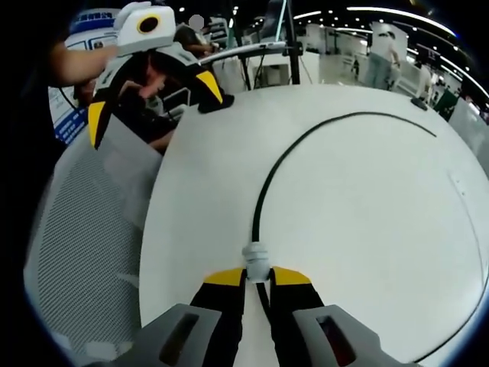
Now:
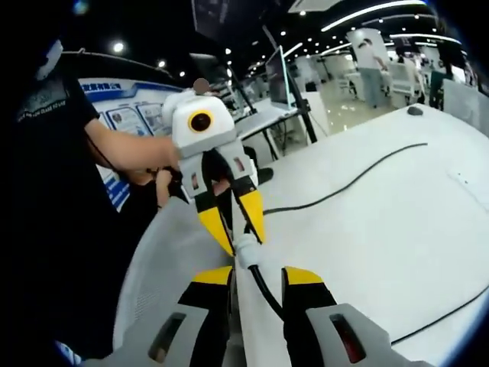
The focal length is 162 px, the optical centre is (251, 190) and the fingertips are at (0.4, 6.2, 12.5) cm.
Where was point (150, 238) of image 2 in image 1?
[67, 161]
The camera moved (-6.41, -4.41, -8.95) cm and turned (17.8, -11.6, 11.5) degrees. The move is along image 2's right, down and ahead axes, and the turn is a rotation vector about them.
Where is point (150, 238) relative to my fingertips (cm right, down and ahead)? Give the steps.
Same point in image 1: (67, 161)
Lens distortion: too large to triangulate
Depth by eye ≈ 27.2 cm
Right of the camera ≈ -20.4 cm
Down from the camera ≈ 9.9 cm
Offset = (right, down, depth) - fingertips = (-20.4, 9.9, 27.2) - (0.4, 6.2, 12.5) = (-20.8, 3.7, 14.7) cm
Would closing now pinch that exact spot? no
